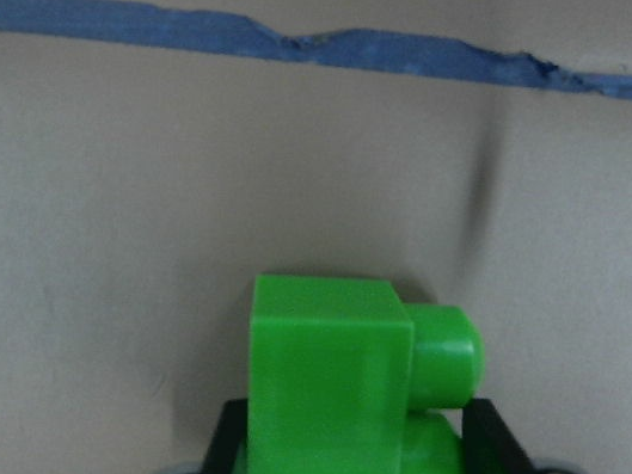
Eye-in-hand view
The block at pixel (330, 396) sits 0.129 m from the camera.
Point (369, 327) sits 0.126 m from the camera.
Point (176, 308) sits 0.157 m from the camera.
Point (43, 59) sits 0.139 m from the camera.
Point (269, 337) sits 0.124 m from the camera.
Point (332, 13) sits 0.140 m from the camera.
